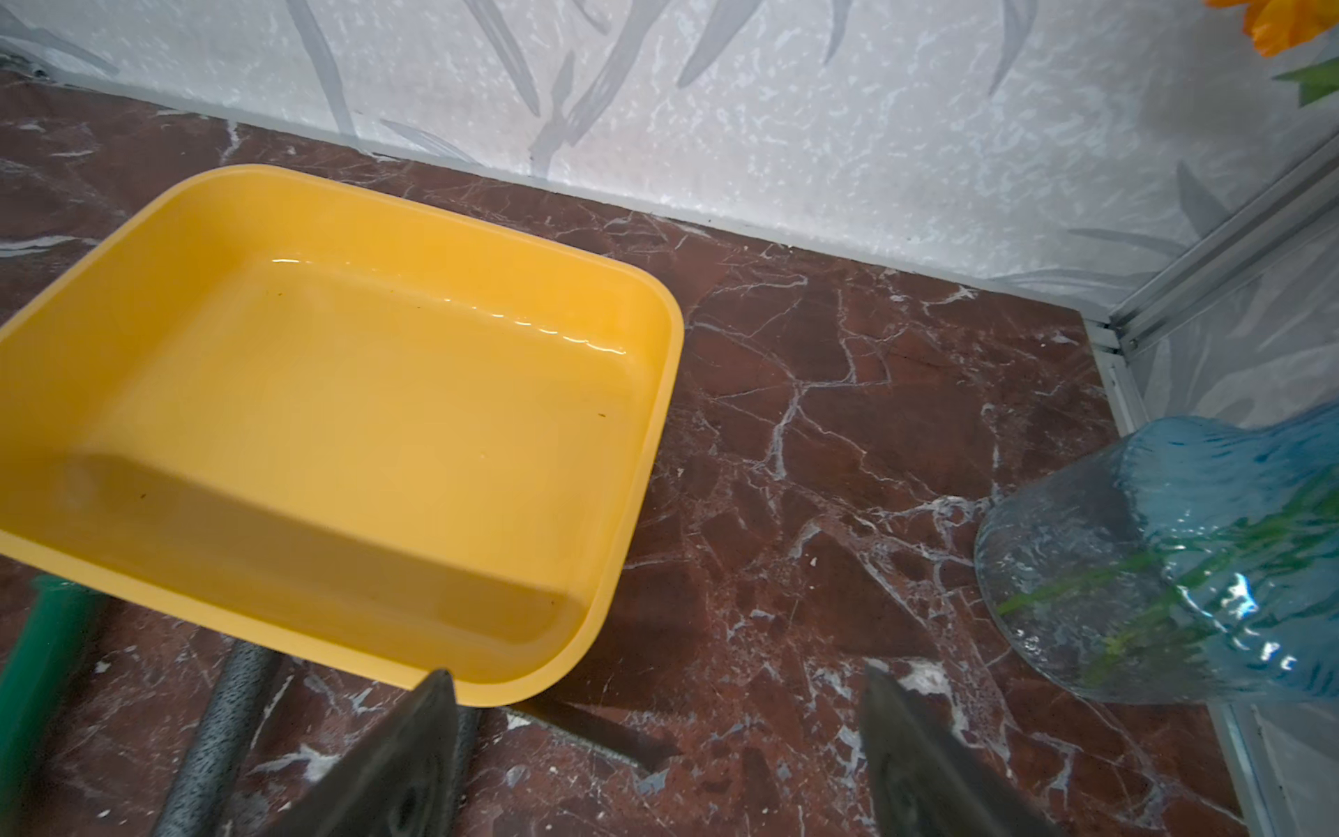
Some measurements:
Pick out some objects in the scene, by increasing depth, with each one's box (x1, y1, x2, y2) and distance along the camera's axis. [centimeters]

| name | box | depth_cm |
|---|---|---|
| dark gray rod | [152, 640, 281, 837] | 20.2 |
| yellow plastic tray | [0, 166, 683, 706] | 31.4 |

